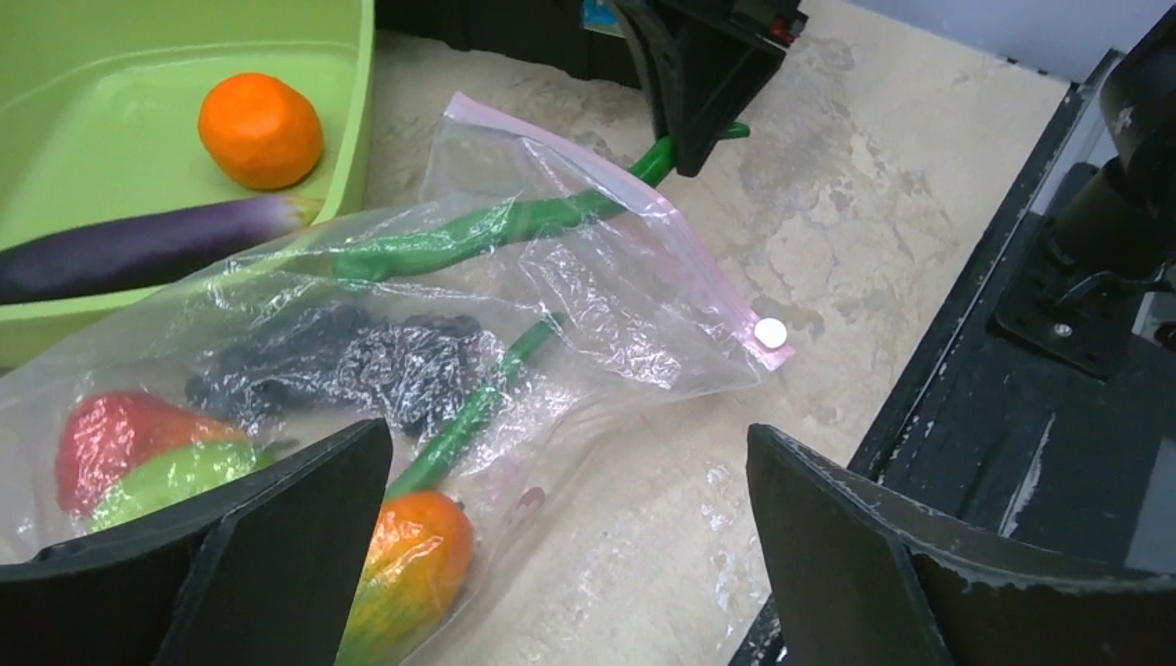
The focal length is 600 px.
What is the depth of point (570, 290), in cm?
29.7
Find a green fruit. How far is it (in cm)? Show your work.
Location: (167, 480)
Endpoints: (96, 507), (253, 445)
Span in pixels = √((253 − 96)² + (507 − 445)²) = 169 px
Real span ≈ 6.5 cm
Distance = focal length × real span / span in pixels = 600 × 6.5 / 169 = 23.1 cm
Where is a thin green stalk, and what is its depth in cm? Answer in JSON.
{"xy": [466, 416], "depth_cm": 27.6}
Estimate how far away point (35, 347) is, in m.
0.303
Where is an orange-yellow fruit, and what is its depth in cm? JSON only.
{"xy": [411, 554], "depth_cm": 24.0}
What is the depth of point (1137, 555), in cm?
29.1
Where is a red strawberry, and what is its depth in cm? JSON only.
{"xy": [111, 432], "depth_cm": 25.4}
